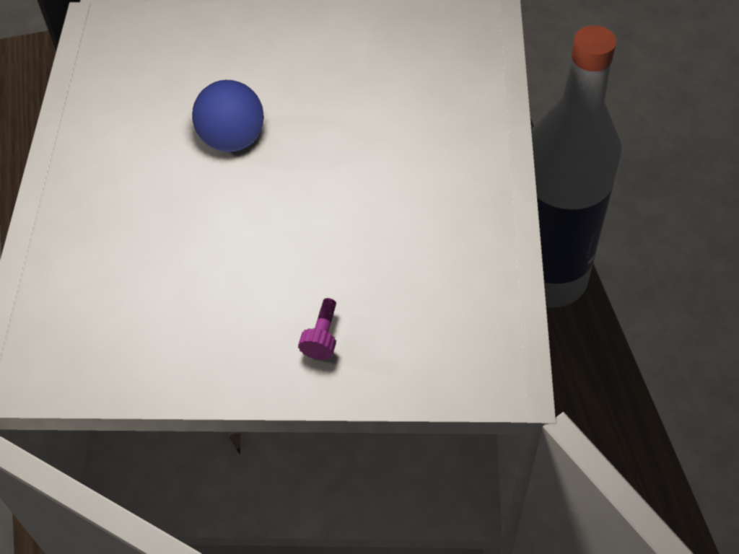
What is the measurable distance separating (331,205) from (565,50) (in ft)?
6.37

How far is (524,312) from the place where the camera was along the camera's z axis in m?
0.57

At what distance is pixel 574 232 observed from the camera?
896 millimetres

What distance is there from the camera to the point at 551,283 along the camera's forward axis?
960 mm

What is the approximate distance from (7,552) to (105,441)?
1.21m

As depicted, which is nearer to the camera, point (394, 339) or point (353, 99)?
point (394, 339)

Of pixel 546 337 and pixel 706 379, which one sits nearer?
pixel 546 337

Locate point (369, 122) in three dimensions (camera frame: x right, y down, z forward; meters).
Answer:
(0.000, -0.096, 0.655)

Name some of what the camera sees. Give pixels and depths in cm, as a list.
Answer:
- ball (227,115): 61.2 cm
- bottle (576,168): 83.4 cm

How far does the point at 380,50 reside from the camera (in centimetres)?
69.1

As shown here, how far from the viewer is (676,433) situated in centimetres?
188.9

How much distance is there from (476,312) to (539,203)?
0.33 meters

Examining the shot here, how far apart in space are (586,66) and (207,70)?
0.907 ft

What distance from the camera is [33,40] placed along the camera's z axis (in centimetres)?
121.7

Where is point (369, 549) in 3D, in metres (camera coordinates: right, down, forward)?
(0.000, 0.220, 0.852)

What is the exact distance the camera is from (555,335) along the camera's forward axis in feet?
3.20

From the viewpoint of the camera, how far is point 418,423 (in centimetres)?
54.2

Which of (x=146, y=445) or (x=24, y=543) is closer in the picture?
(x=146, y=445)
